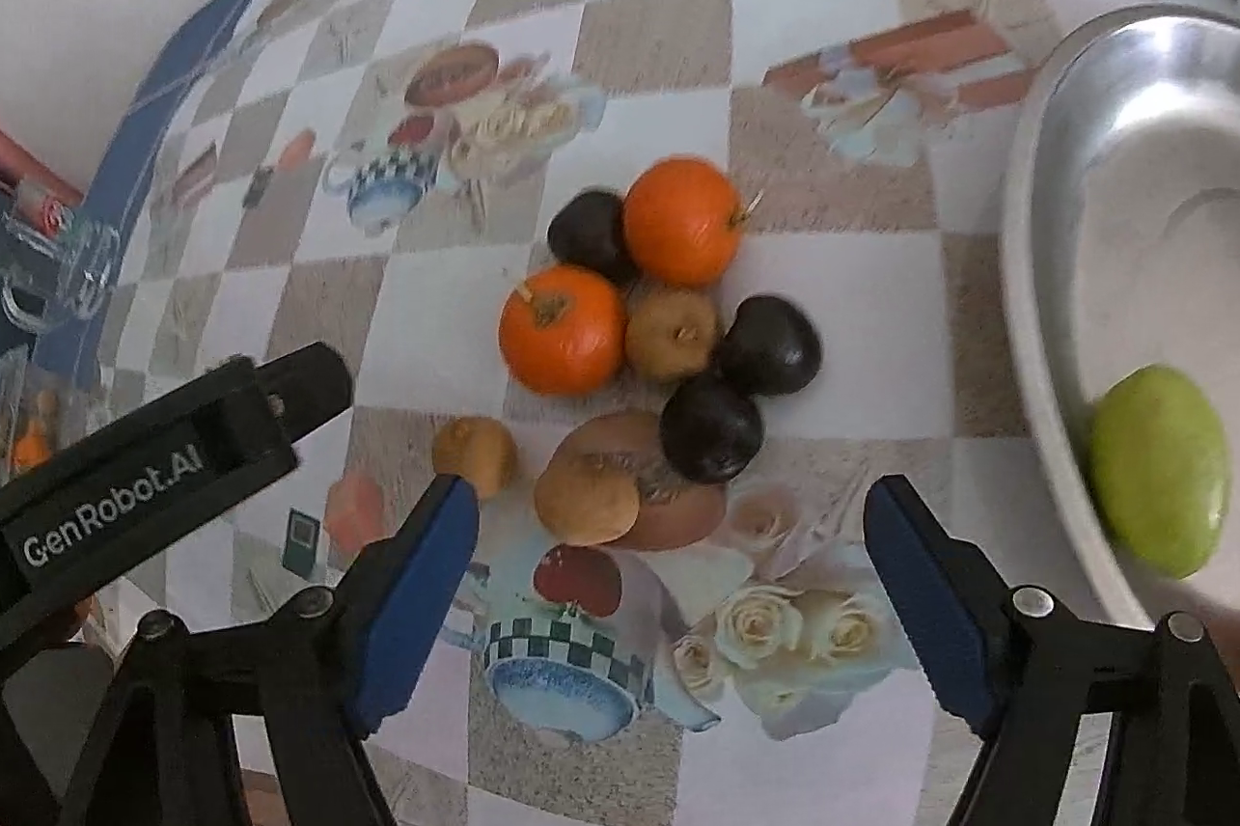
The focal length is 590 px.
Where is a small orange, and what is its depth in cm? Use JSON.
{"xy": [564, 321], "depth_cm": 15.0}
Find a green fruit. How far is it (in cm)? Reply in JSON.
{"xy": [1159, 461], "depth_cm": 9.7}
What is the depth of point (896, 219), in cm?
16.6
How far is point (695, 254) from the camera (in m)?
0.153
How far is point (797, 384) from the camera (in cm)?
14.8
